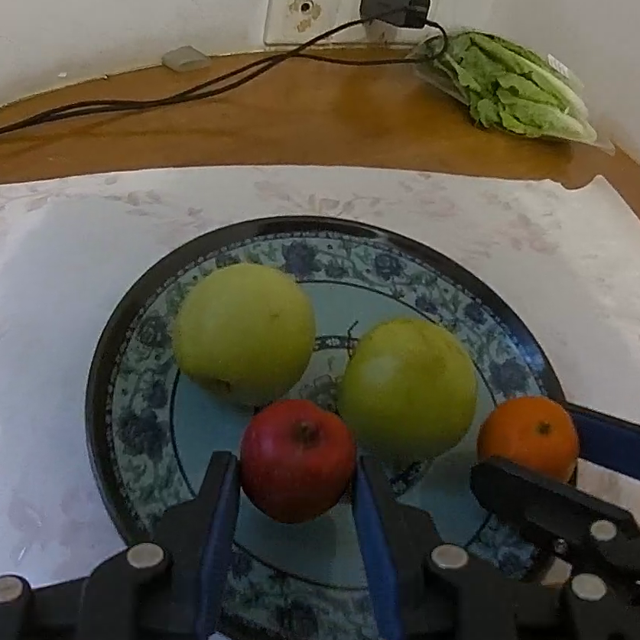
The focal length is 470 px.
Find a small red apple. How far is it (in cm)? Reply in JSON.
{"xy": [300, 453], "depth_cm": 11.0}
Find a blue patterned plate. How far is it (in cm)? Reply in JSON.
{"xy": [295, 592], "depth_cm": 12.1}
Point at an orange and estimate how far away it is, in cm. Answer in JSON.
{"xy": [533, 433], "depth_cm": 13.1}
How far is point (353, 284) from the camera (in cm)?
20.2
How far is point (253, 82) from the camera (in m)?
0.350
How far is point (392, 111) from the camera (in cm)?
36.1
